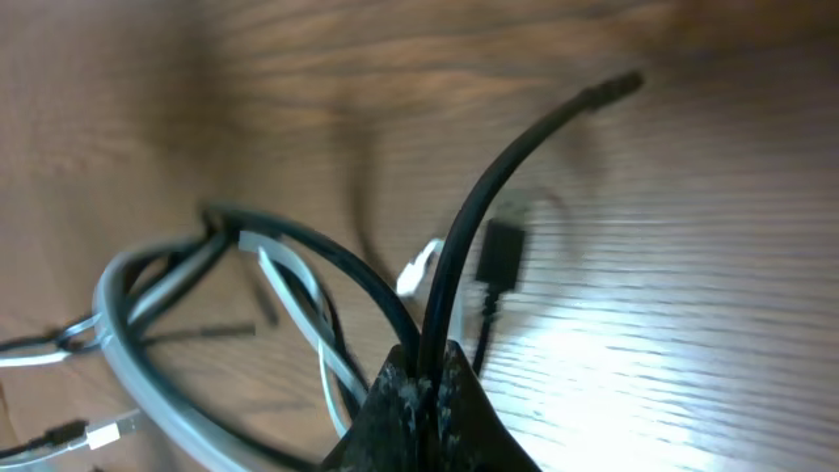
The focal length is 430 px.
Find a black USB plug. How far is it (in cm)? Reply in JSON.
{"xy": [505, 236], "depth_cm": 19.0}
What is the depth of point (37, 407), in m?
0.641
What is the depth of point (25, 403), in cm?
67.2
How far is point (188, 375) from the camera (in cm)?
37.2
